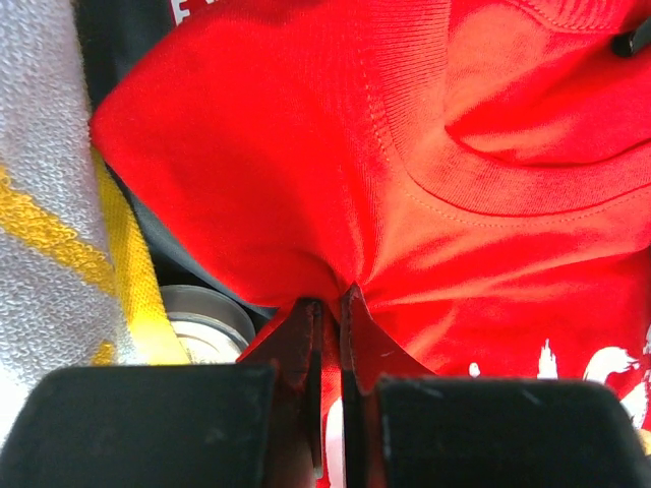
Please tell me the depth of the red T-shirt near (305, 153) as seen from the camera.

Maybe 11.3 cm.

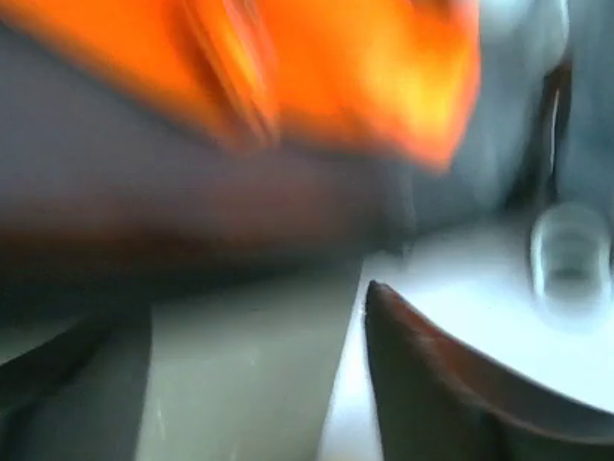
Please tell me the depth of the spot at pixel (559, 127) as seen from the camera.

Maybe 32.9 cm.

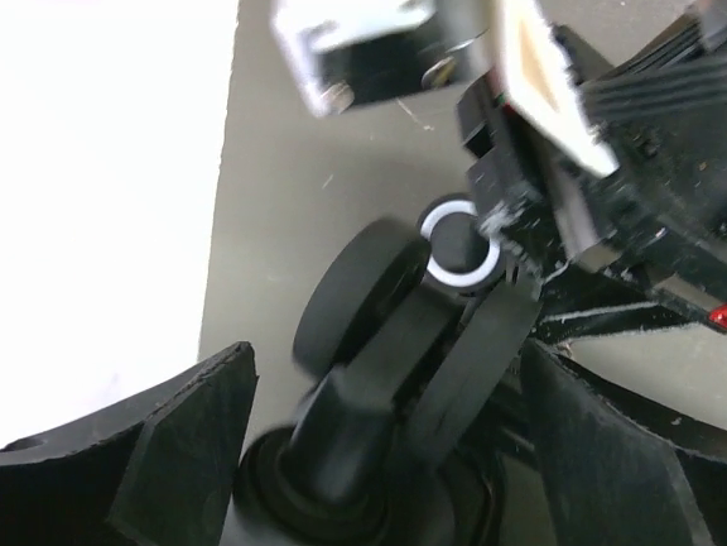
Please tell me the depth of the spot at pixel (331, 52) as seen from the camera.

Maybe 8.6 cm.

